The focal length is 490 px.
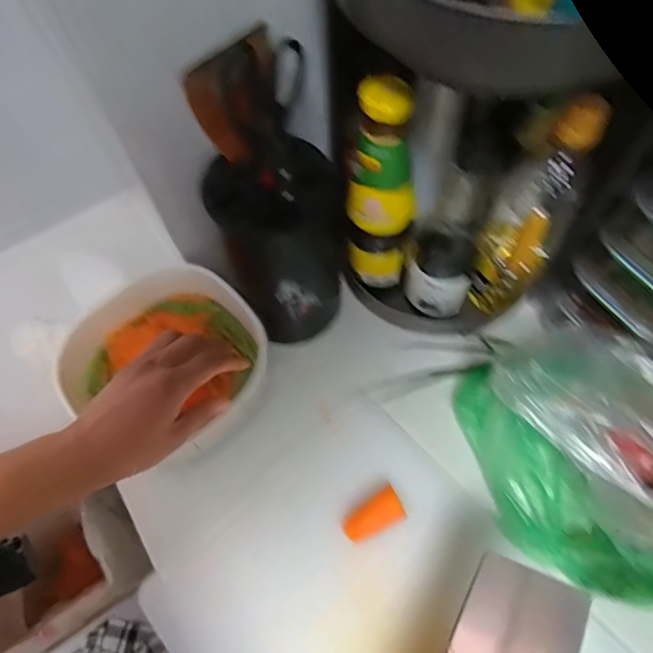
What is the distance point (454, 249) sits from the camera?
49.7cm

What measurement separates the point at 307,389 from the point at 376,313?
0.127m

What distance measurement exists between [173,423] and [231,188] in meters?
0.210

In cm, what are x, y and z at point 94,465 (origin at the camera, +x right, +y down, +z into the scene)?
(-17.1, 10.2, 36.2)

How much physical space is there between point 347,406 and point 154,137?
44.3 centimetres

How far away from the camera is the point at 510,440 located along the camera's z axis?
0.509 metres

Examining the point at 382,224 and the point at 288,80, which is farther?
the point at 382,224

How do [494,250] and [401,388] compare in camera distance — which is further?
[401,388]

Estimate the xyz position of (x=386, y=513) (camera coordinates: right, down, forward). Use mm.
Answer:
(59, 184, 484)

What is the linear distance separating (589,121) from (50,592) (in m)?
0.898

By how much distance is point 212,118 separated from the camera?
0.399m

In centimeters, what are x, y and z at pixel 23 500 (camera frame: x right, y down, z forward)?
(-20.9, 12.0, 33.9)

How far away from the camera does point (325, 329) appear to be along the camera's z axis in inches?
24.24

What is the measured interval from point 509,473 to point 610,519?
0.096 m

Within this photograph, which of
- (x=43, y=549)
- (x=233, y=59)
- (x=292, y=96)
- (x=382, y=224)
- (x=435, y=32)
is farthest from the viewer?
(x=43, y=549)

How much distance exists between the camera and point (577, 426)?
415 mm

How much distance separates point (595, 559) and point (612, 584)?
27mm

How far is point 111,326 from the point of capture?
55.8 cm

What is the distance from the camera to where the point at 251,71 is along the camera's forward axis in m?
0.372

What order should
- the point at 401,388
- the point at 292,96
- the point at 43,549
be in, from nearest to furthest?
the point at 292,96, the point at 401,388, the point at 43,549

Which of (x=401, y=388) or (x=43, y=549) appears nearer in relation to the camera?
(x=401, y=388)

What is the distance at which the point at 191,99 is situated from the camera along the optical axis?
38.0cm

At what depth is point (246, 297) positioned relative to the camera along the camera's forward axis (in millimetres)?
582
